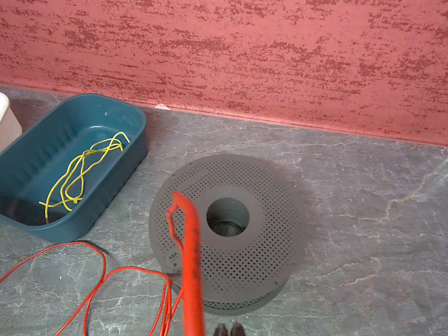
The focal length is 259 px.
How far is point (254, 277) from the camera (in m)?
0.289
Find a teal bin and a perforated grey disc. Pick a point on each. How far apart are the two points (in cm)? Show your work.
Teal bin: pixel (28, 169), depth ≈ 41.8 cm
Perforated grey disc: pixel (259, 249), depth ≈ 30.7 cm
Offset across the image ≈ 37.2 cm
Depth offset = 41.8 - 30.7 = 11.1 cm
Distance = sqrt(offset across the image^2 + depth offset^2) = sqrt(37.2^2 + 11.1^2) = 38.8 cm
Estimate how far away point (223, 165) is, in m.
0.379
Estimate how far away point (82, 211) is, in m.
0.344
